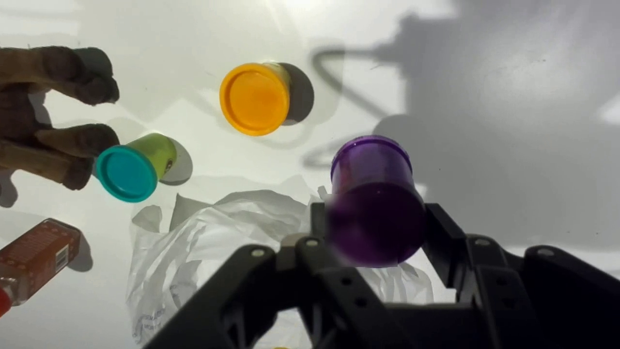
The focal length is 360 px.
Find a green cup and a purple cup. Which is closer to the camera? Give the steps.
Green cup: at (134, 164), depth ≈ 29.7 cm
Purple cup: at (375, 211), depth ≈ 14.6 cm
Compare the depths: 14.6 < 29.7
Closer: purple cup
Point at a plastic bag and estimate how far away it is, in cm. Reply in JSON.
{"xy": [179, 256], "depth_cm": 34.5}
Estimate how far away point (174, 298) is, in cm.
41.2
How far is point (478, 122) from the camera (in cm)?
29.2
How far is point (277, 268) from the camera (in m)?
0.118
